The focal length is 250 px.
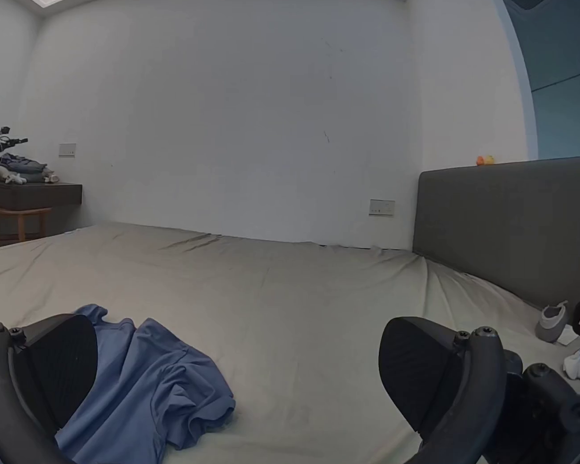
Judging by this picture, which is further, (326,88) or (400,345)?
(326,88)

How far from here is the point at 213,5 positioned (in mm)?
1173

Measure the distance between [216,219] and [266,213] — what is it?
0.963 ft

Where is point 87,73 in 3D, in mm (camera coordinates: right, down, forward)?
(-1414, -1109, 1136)

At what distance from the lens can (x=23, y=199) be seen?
799mm

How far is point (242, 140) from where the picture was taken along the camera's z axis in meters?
1.377

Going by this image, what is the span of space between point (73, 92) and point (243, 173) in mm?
1454

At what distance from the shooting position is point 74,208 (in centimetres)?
131.7

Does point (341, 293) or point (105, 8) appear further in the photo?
point (105, 8)

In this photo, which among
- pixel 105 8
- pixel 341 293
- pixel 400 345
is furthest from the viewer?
pixel 105 8

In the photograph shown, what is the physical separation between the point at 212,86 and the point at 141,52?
0.613 m

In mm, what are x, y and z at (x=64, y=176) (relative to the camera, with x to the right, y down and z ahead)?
(-1580, -341, 1264)

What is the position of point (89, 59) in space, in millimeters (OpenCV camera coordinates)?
(-1419, -1233, 1112)

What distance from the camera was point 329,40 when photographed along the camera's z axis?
131.9 cm

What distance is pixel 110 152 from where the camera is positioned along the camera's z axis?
1.284m

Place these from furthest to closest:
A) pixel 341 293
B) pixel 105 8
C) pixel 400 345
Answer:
pixel 105 8 → pixel 341 293 → pixel 400 345

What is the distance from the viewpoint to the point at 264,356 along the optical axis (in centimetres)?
46.5

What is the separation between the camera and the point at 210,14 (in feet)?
3.892

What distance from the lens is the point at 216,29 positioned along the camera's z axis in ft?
3.993

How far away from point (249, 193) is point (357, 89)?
3.098ft

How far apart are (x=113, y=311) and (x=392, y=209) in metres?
1.536

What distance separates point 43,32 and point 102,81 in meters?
1.129

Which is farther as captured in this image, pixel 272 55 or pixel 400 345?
pixel 272 55
